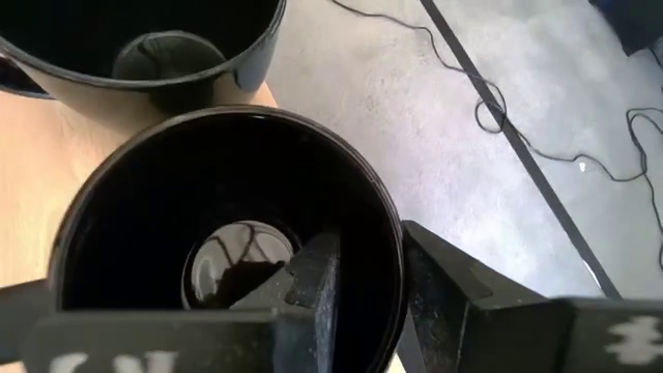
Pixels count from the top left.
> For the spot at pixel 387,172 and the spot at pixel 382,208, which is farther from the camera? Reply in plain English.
Seen from the camera, of the spot at pixel 387,172 and the spot at pixel 382,208 the further one is the spot at pixel 387,172.
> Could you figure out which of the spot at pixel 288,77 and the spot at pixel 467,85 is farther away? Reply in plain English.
Of the spot at pixel 288,77 and the spot at pixel 467,85, the more distant from the viewpoint is the spot at pixel 467,85.
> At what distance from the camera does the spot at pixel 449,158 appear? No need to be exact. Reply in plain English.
The range from the camera to the spot at pixel 449,158 is 5 feet.
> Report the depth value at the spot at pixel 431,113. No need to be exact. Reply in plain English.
Looking through the camera, the spot at pixel 431,113 is about 5 feet away.
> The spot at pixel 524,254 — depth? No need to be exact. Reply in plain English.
The z-distance from the camera to the spot at pixel 524,254 is 4 feet.
